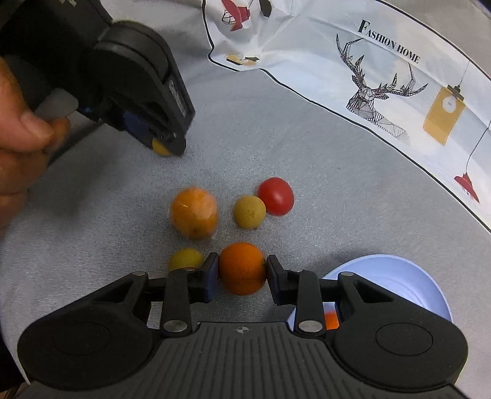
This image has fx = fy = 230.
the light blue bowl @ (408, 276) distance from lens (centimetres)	17
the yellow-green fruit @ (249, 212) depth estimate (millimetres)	185
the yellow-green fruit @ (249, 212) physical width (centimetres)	3
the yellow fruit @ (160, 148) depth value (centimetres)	20
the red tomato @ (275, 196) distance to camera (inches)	8
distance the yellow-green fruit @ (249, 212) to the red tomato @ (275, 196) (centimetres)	3
